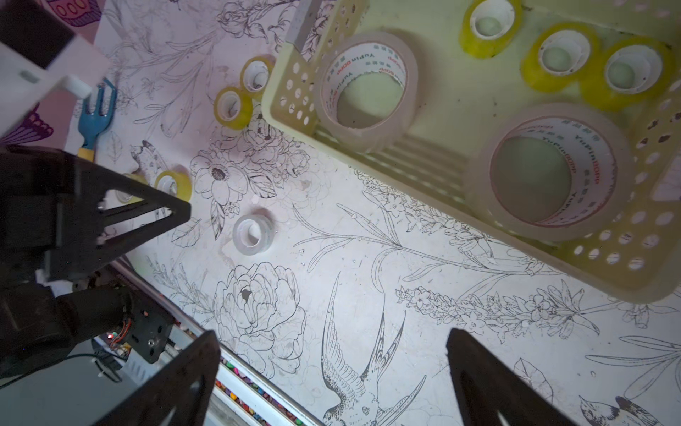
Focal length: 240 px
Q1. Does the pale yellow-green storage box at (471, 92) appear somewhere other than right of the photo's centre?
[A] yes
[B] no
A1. B

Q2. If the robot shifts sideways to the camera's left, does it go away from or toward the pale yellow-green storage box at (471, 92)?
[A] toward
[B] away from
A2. B

